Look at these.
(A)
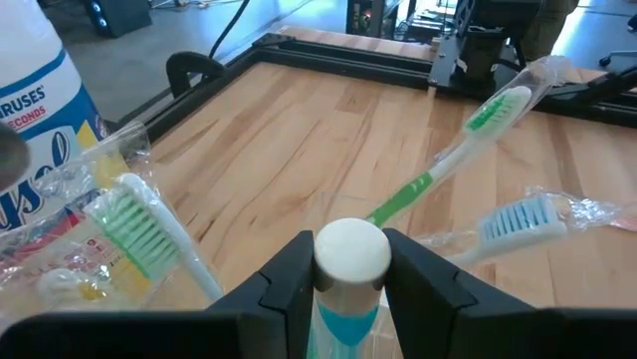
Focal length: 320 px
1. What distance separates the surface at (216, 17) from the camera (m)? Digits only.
3.309
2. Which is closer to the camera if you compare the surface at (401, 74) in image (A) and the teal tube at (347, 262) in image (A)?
teal tube at (347, 262) in image (A)
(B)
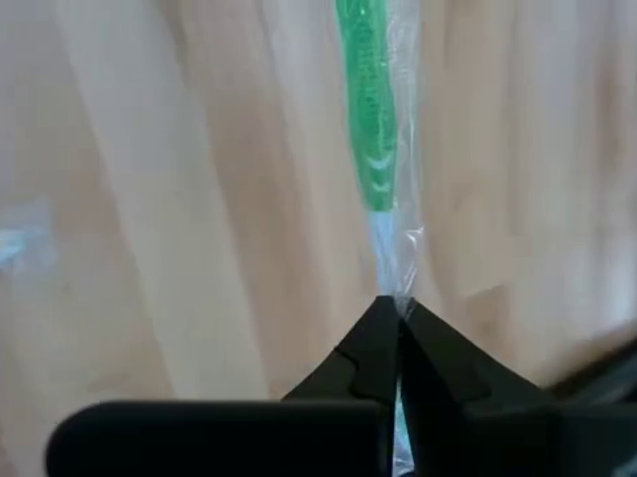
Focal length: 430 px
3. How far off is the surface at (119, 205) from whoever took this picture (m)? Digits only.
0.191
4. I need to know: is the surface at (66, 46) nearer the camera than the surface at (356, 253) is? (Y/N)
Y
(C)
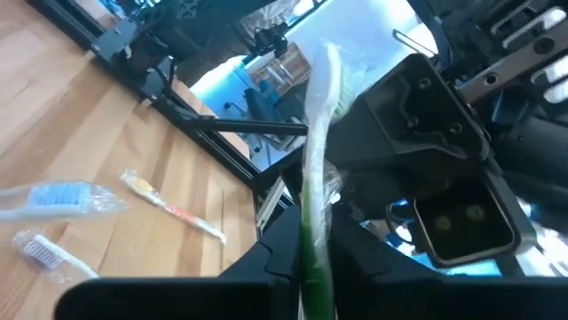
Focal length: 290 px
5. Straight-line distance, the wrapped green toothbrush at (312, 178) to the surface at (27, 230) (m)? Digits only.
0.290
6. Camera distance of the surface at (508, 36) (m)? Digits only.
0.133
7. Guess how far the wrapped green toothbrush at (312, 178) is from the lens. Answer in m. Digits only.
0.093
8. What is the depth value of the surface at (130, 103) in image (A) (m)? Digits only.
2.067
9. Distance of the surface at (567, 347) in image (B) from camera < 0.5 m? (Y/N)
Y
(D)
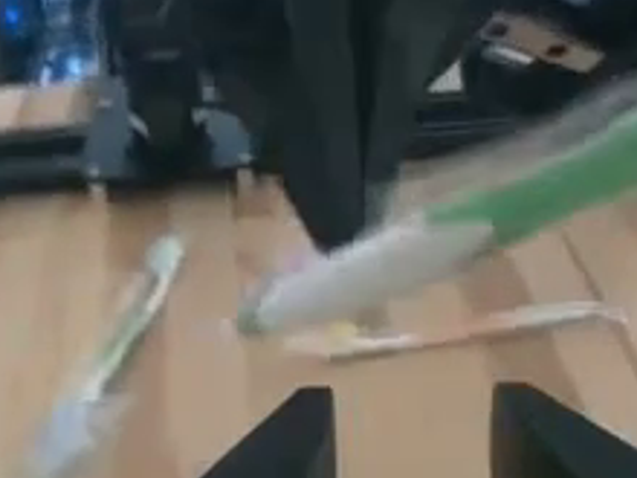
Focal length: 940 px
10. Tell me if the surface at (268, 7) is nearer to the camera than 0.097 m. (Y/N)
N
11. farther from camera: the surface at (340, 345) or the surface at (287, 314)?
surface at (340, 345)
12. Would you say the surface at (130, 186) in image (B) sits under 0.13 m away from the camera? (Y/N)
N
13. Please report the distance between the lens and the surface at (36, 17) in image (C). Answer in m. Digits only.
0.408
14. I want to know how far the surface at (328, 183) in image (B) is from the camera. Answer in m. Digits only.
0.224
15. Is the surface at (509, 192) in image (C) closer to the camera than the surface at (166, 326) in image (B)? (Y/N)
Y
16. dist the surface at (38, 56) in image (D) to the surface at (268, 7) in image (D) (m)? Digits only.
2.124
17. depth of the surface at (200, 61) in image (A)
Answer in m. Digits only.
0.488
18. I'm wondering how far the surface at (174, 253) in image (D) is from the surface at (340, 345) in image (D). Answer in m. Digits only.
0.139
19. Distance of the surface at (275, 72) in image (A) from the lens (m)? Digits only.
0.553
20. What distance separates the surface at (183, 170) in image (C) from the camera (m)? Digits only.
0.502
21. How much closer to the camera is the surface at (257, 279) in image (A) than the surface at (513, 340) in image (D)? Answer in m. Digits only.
0.474
